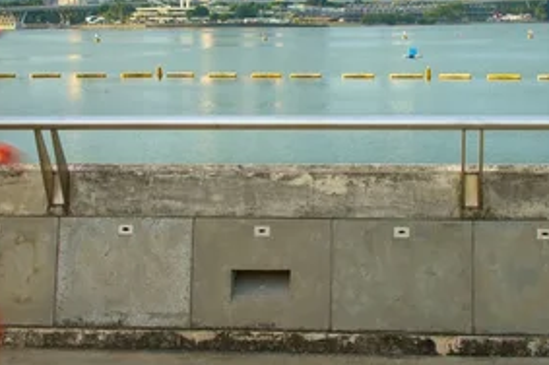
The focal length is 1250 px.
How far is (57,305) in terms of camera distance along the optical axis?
7004 mm

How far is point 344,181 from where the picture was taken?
23.1ft

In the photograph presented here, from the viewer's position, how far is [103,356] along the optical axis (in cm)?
673

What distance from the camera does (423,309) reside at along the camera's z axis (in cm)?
677

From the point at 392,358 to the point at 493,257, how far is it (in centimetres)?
79

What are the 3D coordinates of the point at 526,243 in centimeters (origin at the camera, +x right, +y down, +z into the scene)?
(137, 33, 682)

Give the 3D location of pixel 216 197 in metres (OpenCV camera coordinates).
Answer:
(-0.33, 0.08, 7.14)

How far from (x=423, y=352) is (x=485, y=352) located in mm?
325

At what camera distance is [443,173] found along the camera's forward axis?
7005mm

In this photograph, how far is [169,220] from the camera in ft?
23.4

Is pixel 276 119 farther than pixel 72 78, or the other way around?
pixel 72 78

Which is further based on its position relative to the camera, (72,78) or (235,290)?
(72,78)

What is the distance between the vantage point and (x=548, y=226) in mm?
6848

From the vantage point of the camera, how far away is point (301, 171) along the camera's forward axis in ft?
23.3

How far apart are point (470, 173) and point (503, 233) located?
0.38 m

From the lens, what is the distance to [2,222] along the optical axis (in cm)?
720

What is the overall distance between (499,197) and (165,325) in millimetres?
1968

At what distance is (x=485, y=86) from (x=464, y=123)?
6335 centimetres

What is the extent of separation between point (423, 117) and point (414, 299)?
101cm

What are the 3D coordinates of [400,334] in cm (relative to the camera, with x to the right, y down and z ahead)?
(67, 81, 672)
